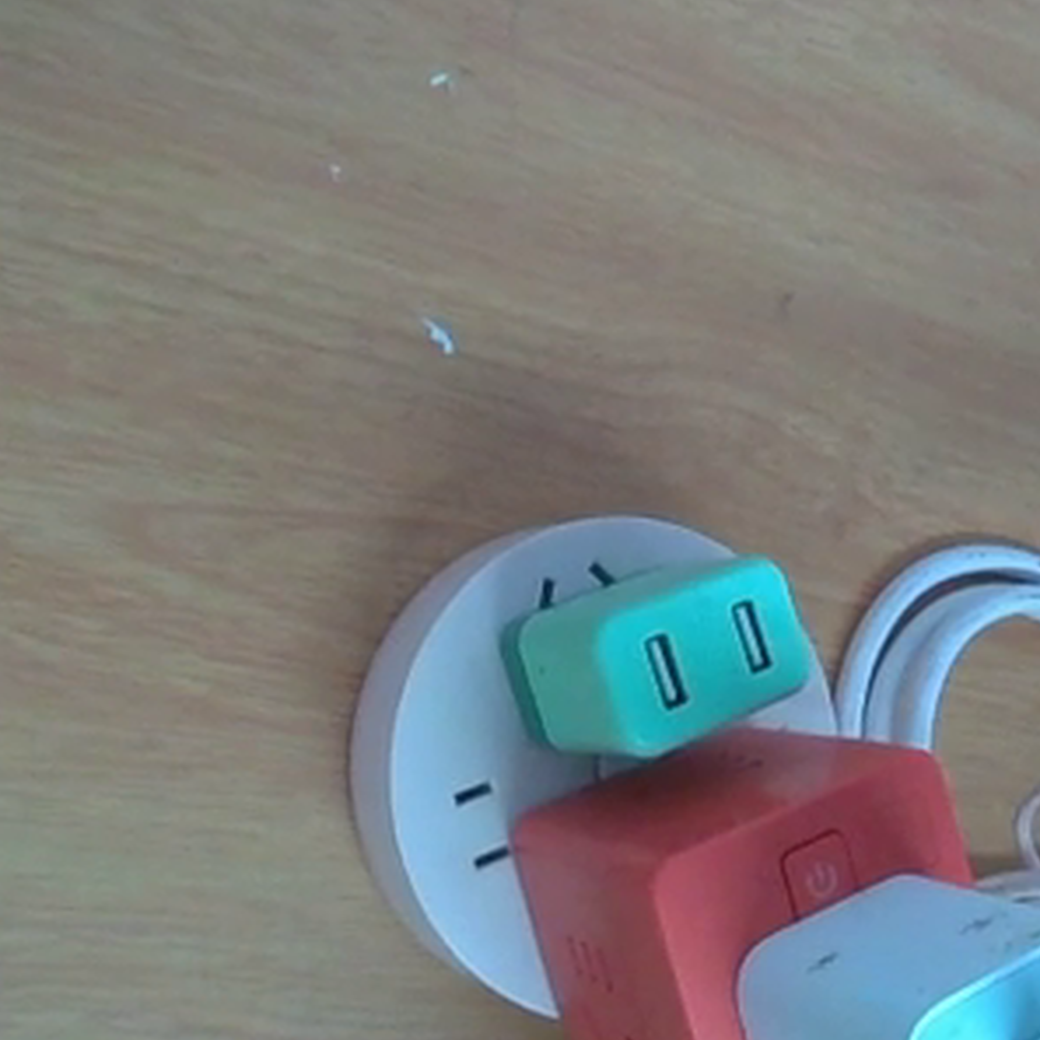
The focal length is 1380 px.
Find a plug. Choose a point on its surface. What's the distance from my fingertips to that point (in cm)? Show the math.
Where the fingertips would meet: pixel (561, 916), depth ≈ 9.5 cm
Plug: pixel (670, 653), depth ≈ 23.4 cm
Ahead = object depth - fingertip depth = 23.4 - 9.5 = 13.9 cm
Right of the fingertips ≈ 2.0 cm
Down from the fingertips ≈ 0.4 cm
Total distance = √(ahead² + right² + down²) = √(13.9² + 2.0² + 0.4²) = 14.0 cm
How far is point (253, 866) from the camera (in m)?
0.27
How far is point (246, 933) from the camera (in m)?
0.27
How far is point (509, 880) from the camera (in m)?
0.26
